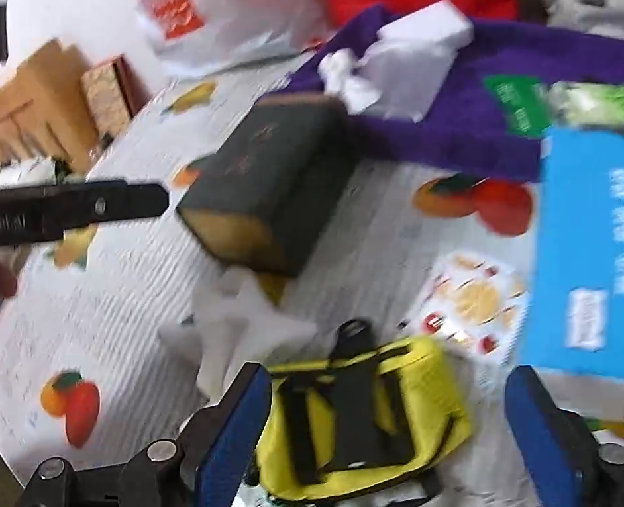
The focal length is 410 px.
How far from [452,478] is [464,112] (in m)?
0.278

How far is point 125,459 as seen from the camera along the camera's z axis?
22.5cm

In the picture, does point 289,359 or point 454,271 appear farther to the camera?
point 454,271

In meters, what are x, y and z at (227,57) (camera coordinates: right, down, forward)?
(-0.117, -0.248, 0.474)

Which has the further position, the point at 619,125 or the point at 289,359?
the point at 619,125

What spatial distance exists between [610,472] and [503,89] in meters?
0.337

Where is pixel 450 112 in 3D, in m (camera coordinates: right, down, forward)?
(0.112, -0.119, 0.313)

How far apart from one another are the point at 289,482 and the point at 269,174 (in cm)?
16.7

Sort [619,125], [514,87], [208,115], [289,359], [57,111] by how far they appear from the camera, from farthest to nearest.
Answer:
[57,111] > [208,115] > [514,87] > [619,125] > [289,359]

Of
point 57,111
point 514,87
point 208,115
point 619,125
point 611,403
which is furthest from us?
point 57,111

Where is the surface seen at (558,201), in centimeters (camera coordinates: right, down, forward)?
(11.9, -2.7, 17.2)

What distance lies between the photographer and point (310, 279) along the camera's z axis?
0.263m

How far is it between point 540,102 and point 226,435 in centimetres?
33.3

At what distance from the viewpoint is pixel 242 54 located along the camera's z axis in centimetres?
46.9

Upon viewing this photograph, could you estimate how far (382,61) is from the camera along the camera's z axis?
1.121 feet

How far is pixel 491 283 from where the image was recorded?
8.55 inches

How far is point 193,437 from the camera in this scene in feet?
0.246

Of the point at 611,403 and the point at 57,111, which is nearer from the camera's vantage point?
the point at 611,403

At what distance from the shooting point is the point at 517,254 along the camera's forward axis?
225 mm

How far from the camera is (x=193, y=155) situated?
406mm

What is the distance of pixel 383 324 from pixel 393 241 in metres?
0.060

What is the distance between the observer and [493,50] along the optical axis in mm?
358

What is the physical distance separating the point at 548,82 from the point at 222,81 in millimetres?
392
